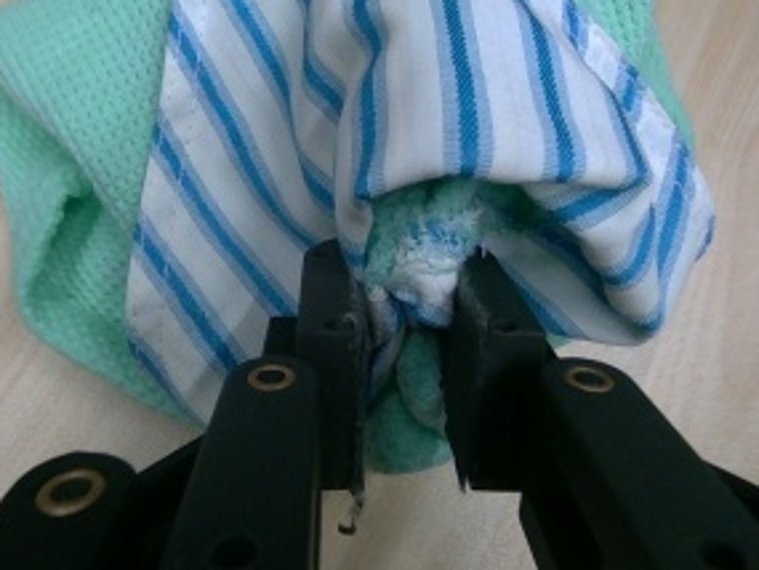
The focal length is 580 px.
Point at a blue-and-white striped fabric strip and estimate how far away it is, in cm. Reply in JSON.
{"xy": [387, 57], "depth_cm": 8.5}
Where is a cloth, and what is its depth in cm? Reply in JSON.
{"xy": [62, 51], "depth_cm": 11.5}
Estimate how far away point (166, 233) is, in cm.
10.6
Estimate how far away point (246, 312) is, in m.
0.105
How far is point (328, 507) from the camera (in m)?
0.117
